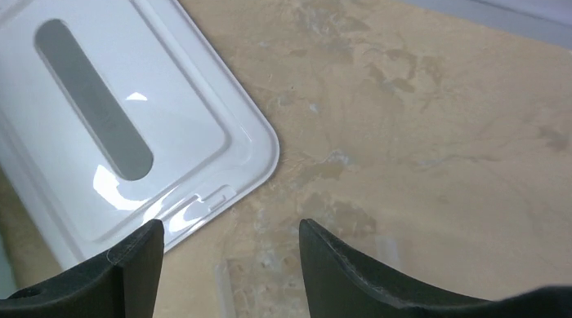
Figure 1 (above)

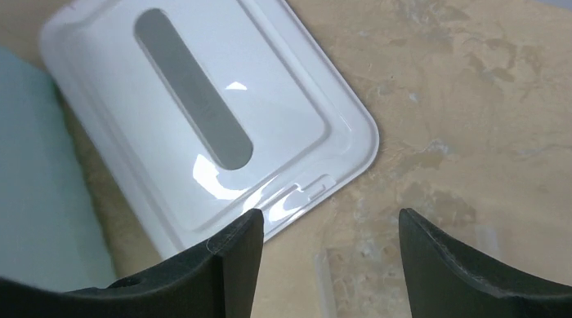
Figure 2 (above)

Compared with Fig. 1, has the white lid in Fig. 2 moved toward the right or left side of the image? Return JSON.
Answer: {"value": "right"}
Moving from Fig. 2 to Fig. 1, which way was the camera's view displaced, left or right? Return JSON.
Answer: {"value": "right"}
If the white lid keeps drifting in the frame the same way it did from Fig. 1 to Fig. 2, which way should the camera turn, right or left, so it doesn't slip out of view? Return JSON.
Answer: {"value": "right"}
